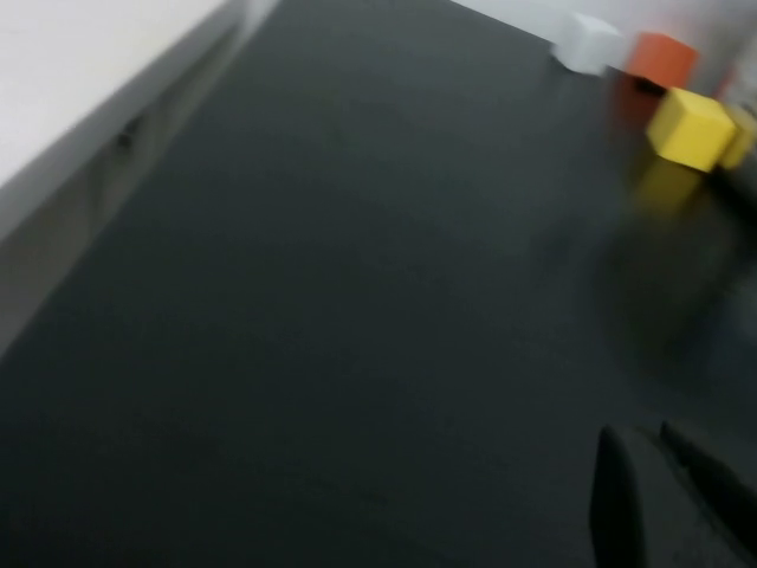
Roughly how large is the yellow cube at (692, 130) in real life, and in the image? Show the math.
True size ≈ 5.3 cm
Opposite edges: (657, 113), (725, 147)
Size in pixels = √((725 − 657)² + (147 − 113)²) = 76 px
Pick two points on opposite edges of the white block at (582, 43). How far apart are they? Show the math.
True size ≈ 4.6 cm
Opposite edges: (562, 34), (614, 57)
Size in pixels = √((614 − 562)² + (57 − 34)²) = 57 px
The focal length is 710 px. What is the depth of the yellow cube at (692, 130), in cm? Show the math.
Distance = focal length × true size / size in pixels = 710 × 5.3 / 76 = 49.5 cm
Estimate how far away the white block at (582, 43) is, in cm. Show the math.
Distance = focal length × true size / size in pixels = 710 × 4.6 / 57 = 57.3 cm
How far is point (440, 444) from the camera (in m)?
0.22
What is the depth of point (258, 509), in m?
0.18
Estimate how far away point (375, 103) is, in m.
0.40
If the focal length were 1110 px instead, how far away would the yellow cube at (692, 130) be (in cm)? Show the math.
Distance = focal length × true size / size in pixels = 1110 × 5.3 / 76 = 77.4 cm
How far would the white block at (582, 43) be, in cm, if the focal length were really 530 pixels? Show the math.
Distance = focal length × true size / size in pixels = 530 × 4.6 / 57 = 42.8 cm
